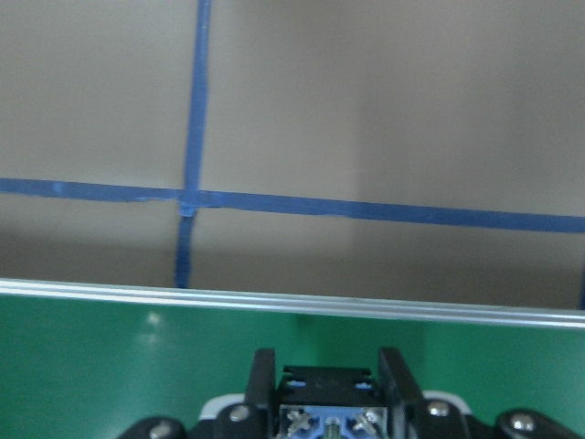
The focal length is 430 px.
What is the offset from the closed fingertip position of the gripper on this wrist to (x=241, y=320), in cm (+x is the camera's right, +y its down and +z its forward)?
(-3.5, -1.4, 2.5)

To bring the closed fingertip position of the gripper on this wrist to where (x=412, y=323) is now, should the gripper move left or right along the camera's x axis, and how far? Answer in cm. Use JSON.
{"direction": "right", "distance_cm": 4.0}

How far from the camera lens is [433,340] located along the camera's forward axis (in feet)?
0.605

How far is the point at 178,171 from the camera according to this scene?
0.826 ft

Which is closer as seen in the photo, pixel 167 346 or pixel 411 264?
pixel 167 346

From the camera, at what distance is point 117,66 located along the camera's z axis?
249 millimetres

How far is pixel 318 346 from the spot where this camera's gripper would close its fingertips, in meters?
0.026

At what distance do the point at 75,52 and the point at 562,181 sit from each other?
0.296m

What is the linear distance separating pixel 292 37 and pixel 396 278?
15.4 cm

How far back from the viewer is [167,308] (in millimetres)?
186

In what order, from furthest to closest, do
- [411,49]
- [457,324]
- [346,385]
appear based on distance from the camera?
[411,49] → [457,324] → [346,385]

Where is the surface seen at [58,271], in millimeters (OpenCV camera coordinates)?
(-142, 31, 256)

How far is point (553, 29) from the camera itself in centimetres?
24.5

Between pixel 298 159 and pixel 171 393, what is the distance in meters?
0.141

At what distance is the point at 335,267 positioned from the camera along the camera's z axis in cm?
25.4

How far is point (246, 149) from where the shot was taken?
0.823 feet

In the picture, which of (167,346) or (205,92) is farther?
(205,92)

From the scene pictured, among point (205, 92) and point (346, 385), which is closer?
point (346, 385)

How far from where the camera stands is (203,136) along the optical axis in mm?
251

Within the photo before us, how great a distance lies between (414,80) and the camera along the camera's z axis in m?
0.248

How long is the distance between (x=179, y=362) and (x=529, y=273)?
20.4 cm

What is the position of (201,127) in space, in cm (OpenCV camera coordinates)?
(-5.5, -5.4, 25.1)

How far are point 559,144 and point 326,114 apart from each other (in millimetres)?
138

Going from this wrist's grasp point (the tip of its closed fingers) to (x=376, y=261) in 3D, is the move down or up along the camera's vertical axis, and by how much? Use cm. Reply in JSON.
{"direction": "up", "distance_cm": 3.3}

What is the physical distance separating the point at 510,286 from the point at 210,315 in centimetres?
17.9

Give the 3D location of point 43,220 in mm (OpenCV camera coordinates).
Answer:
(-150, 1, 254)

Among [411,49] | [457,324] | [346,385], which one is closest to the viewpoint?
[346,385]
